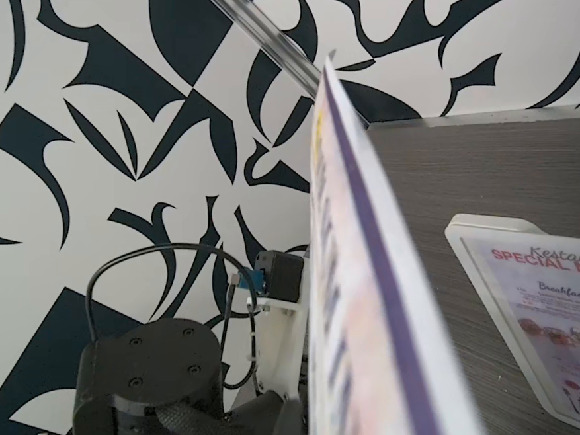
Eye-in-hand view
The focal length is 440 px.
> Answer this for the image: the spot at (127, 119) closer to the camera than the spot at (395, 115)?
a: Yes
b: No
a
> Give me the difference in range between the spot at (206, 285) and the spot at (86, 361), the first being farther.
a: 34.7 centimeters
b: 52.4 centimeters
b
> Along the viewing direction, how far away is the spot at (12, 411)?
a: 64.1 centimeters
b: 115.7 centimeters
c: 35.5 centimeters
a
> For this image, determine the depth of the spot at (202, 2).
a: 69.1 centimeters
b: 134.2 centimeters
a
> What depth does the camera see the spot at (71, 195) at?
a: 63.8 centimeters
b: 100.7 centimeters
a
